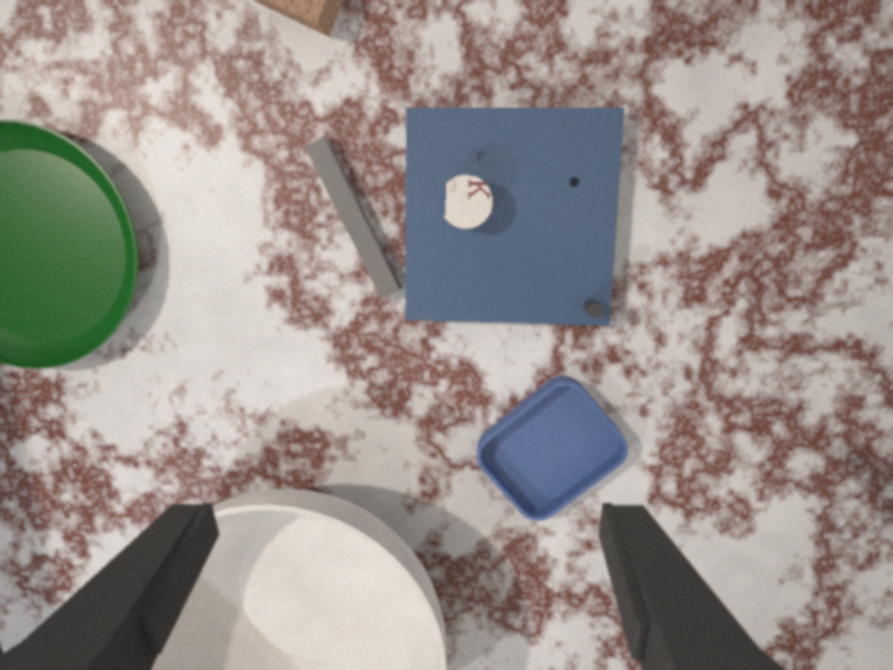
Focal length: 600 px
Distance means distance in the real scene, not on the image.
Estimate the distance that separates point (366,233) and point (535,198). 4.2 inches.
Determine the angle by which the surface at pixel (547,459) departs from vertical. 90°.
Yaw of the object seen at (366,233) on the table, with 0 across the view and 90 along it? 64°.
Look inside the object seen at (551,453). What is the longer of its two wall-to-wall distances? 3.1 inches.
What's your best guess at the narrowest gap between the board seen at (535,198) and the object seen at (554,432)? 1.4 inches.
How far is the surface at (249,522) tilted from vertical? 52°.
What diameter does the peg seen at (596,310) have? 0.3 inches.
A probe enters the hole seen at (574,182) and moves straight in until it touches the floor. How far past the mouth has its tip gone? 0.3 inches.
